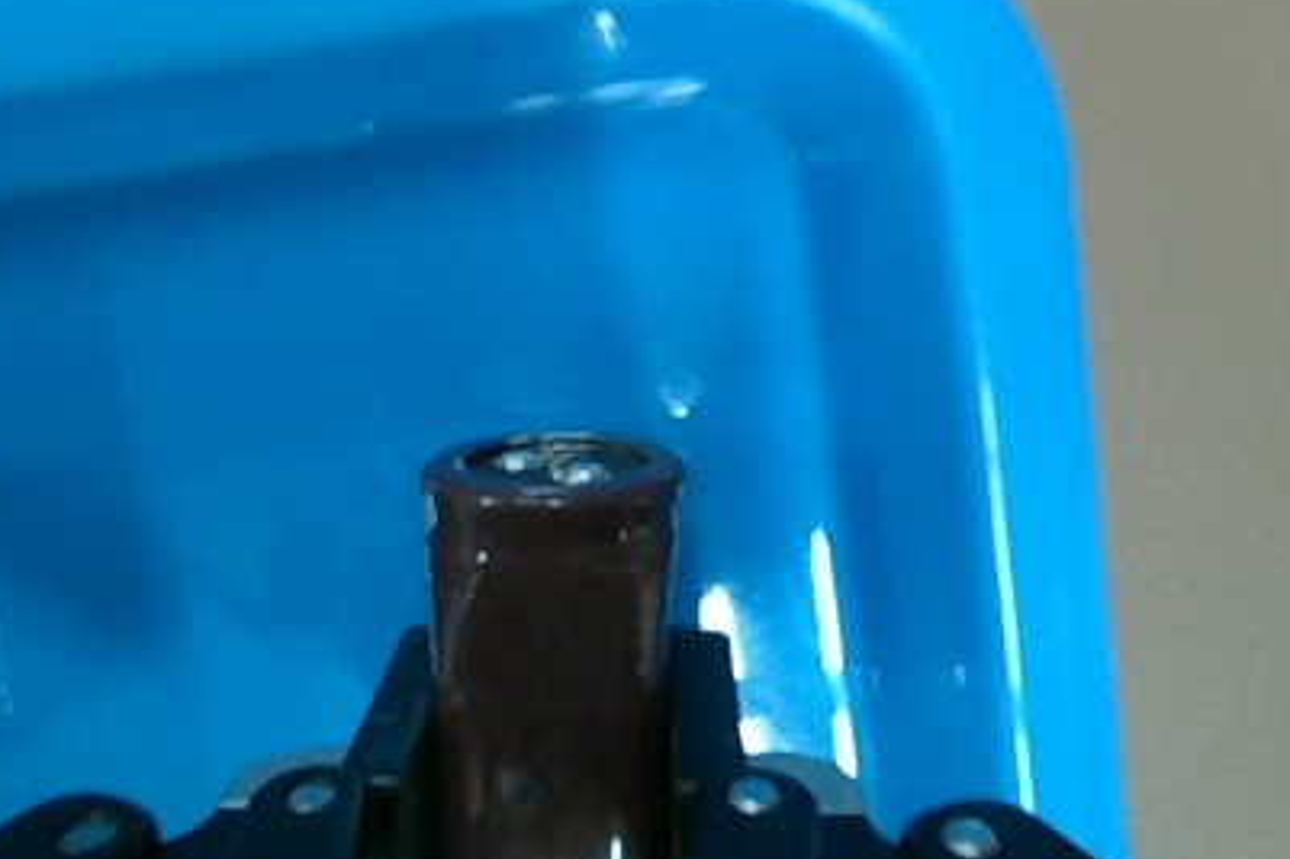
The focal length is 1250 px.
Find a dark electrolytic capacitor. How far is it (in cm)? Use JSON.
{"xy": [548, 522], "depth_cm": 12.4}
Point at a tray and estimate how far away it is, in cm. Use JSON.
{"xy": [127, 246], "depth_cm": 15.2}
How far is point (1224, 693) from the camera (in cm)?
17.9
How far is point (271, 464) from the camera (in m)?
0.16
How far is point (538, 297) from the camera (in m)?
0.16
